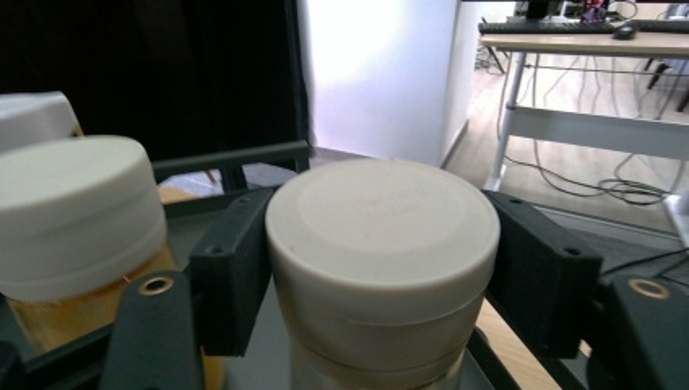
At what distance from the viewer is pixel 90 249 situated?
10.5cm

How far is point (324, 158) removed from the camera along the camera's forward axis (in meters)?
2.000

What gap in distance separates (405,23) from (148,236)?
4.948ft

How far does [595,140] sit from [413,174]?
70.92 inches

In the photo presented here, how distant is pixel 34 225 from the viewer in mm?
94

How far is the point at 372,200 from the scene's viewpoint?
0.087 metres

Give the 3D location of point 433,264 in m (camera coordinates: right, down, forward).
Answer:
(0.018, 0.014, 0.070)

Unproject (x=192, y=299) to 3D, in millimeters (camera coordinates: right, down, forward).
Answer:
(-28, 19, 65)

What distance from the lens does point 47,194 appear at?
0.096 m

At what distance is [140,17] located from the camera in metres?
0.973

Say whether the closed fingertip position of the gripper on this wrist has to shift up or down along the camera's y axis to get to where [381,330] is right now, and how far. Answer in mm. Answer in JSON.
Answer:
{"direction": "down", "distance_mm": 21}

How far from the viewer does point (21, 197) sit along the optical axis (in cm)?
9.4

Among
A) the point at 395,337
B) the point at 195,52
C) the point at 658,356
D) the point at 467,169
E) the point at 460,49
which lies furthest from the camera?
the point at 467,169

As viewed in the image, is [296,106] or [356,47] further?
[356,47]

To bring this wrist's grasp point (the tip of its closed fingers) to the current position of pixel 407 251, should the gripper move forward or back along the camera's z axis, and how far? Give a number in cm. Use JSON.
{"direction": "back", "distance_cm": 4.0}

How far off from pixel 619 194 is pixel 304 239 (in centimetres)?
211.8

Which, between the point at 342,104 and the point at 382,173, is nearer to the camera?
the point at 382,173

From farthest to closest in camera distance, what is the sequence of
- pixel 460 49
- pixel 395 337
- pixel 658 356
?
1. pixel 460 49
2. pixel 395 337
3. pixel 658 356

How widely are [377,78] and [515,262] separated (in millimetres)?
1610

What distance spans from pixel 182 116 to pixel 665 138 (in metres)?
1.833

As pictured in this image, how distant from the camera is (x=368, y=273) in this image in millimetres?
68

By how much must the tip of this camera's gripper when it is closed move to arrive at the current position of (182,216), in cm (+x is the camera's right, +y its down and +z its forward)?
(-14.9, 1.3, 19.3)

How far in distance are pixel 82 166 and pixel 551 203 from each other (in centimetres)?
189.2

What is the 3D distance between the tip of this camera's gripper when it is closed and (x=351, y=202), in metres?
0.027

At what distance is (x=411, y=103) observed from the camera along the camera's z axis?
159.3 centimetres

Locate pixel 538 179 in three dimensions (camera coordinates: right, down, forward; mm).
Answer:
(1029, -80, 1860)

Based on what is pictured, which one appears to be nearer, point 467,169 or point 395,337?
point 395,337
